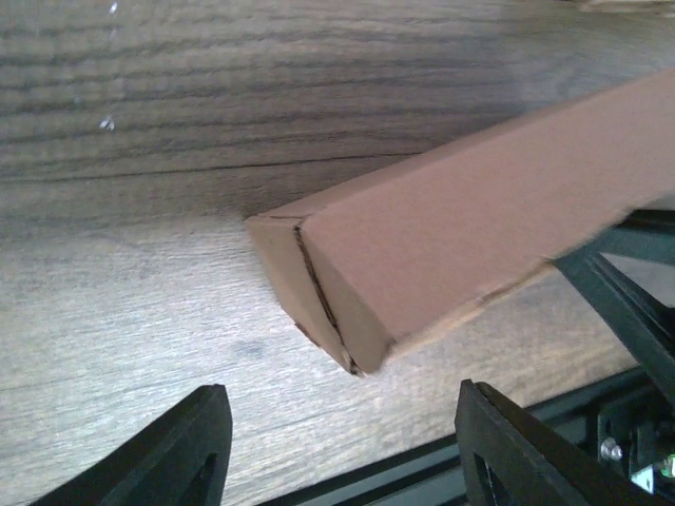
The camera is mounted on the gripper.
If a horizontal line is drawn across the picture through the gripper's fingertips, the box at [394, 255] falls above it.
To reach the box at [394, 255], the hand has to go right.
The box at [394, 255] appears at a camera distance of 4 inches.
